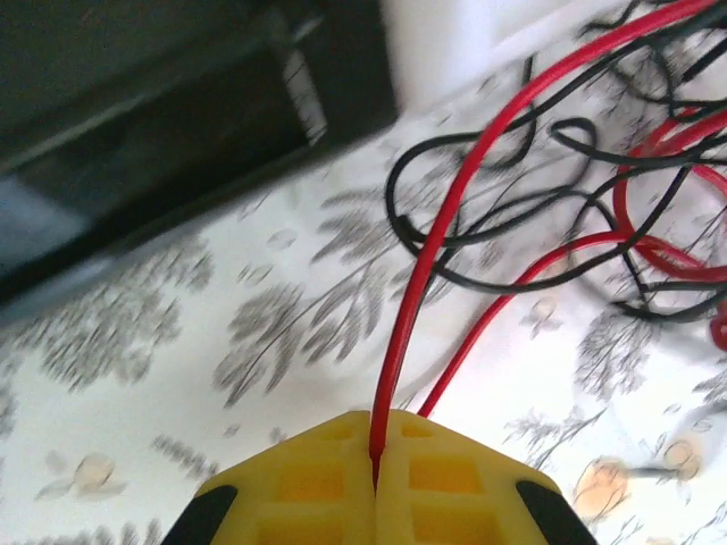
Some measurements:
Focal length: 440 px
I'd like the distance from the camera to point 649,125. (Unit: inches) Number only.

4.6

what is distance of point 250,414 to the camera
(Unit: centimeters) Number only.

11.0

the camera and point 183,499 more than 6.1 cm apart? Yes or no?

yes

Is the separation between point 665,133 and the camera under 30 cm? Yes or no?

yes

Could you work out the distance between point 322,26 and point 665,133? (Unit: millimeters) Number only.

105

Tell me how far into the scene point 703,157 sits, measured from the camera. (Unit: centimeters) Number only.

12.0

